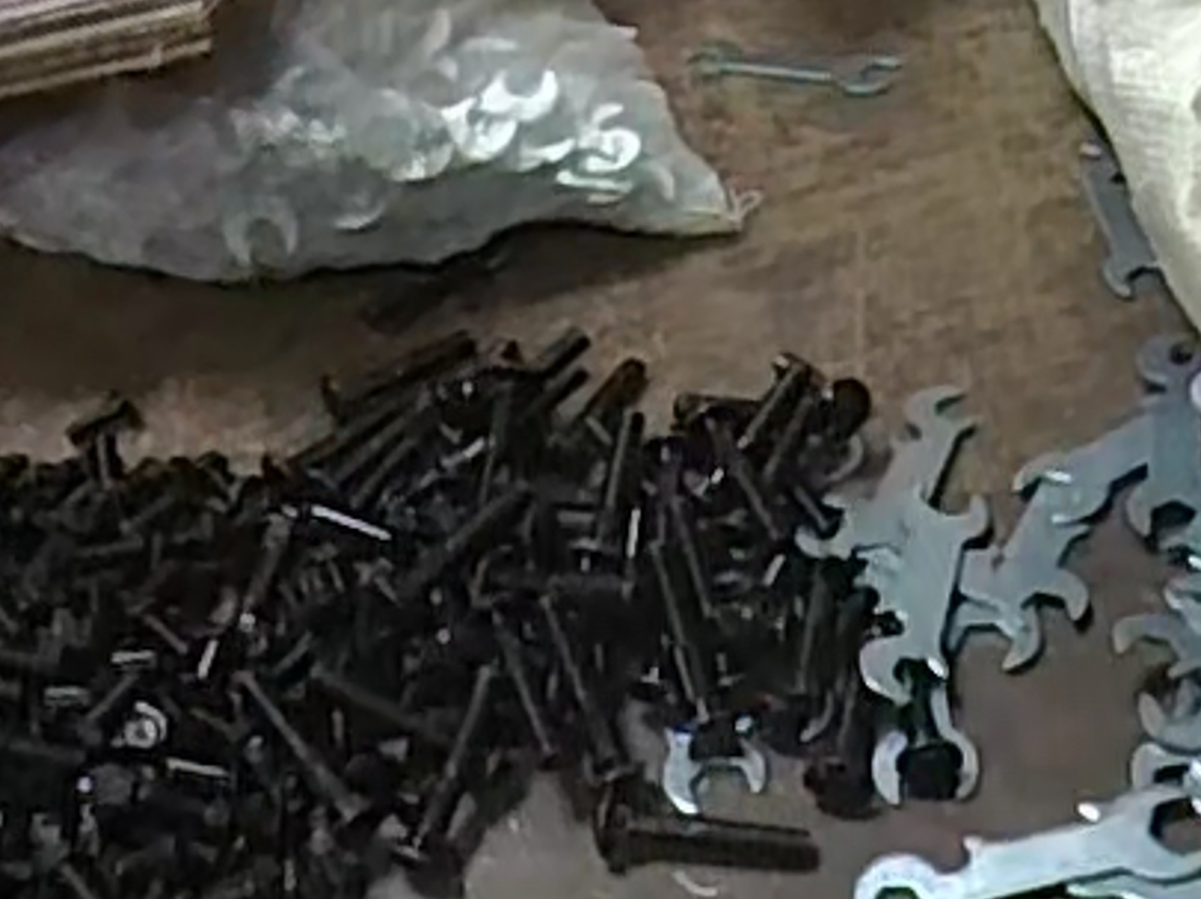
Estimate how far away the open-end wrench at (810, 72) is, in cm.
74.6
